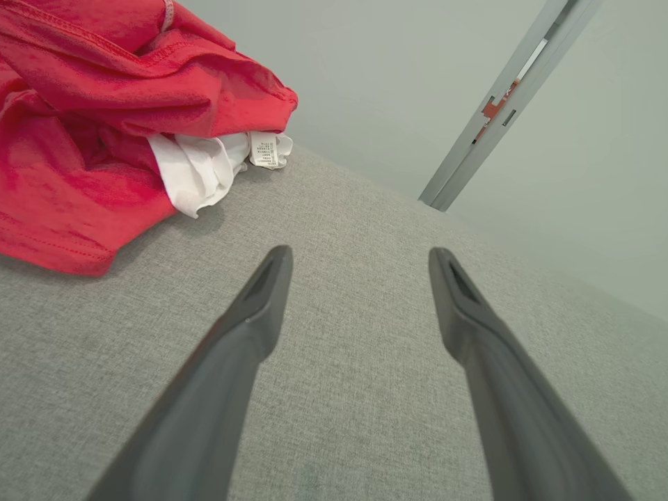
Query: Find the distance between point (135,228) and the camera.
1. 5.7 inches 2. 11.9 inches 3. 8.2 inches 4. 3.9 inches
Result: 3.
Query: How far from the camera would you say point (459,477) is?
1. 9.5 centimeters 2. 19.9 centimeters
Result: 2.
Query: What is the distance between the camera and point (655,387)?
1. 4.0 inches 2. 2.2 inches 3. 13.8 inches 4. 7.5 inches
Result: 3.
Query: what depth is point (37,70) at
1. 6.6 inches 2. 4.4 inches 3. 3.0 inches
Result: 1.
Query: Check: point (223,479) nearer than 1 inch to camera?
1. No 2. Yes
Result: 1.
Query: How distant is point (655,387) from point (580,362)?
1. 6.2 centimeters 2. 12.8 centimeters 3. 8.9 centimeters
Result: 2.
